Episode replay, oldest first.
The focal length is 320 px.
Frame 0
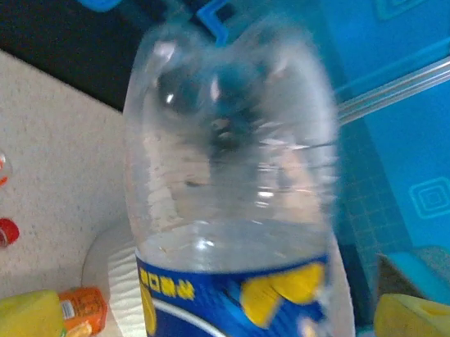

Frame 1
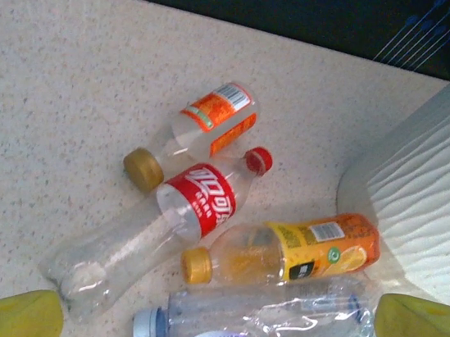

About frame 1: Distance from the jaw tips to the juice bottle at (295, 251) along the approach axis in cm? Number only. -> 16.1
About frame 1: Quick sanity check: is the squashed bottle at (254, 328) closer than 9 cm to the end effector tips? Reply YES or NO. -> NO
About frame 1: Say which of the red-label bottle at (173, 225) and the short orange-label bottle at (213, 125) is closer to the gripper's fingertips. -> red-label bottle
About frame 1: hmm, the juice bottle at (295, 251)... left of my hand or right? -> right
